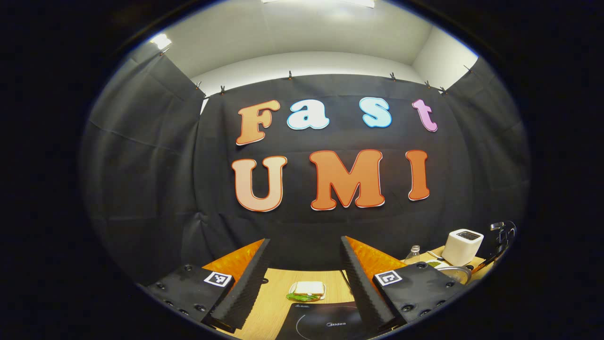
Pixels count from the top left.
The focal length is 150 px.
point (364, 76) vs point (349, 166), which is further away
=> point (364, 76)
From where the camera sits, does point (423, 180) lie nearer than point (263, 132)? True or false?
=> True.
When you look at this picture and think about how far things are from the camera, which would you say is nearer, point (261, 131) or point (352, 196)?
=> point (352, 196)
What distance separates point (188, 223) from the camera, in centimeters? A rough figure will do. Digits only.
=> 62
